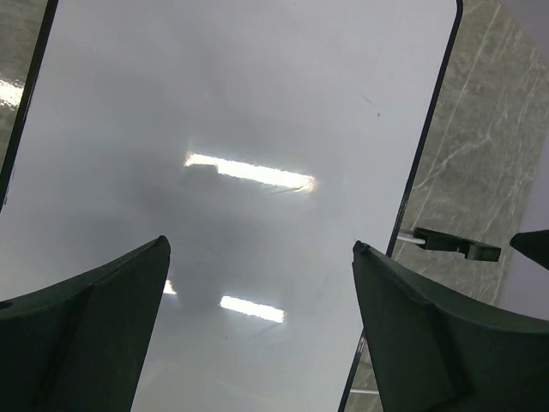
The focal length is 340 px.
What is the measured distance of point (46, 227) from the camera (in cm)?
24.3

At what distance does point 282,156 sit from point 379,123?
8.6cm

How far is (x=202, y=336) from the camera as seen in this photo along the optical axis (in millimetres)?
263

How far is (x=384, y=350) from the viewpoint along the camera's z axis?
0.106 m

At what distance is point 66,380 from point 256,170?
0.198 meters

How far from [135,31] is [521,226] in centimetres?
84.2

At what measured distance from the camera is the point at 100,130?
24.4 cm

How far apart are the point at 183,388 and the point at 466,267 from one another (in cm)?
56.5

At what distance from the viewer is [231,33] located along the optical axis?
0.248m

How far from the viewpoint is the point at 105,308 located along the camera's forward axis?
93 mm

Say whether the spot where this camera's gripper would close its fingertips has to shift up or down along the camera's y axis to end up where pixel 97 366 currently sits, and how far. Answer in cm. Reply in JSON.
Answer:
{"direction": "down", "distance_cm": 2.5}

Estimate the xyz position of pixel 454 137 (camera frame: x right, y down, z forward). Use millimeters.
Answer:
(285, -111, 524)

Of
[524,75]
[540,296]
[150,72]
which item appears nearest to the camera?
[150,72]

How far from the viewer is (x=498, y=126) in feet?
1.971

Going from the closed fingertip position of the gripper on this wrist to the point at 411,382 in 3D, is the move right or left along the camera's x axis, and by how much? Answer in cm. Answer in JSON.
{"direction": "right", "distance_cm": 4.1}

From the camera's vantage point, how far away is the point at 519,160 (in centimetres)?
67.5

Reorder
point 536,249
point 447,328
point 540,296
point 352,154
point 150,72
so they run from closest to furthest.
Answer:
1. point 447,328
2. point 150,72
3. point 352,154
4. point 536,249
5. point 540,296

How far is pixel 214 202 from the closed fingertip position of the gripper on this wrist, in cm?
11.6

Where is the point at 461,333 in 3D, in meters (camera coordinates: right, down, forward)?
(0.036, 0.024, 0.063)

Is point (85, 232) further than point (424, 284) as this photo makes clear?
Yes

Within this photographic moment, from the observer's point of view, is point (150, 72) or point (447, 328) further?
point (150, 72)

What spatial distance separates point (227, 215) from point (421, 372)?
7.68 inches

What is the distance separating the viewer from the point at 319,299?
0.278 metres

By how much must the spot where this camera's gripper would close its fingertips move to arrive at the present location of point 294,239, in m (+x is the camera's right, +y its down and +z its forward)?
(0.023, 0.007, 0.120)

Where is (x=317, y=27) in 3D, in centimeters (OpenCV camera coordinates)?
(3.4, -14.0, 25.7)

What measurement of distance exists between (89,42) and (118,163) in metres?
0.087

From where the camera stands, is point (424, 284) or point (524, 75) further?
point (524, 75)
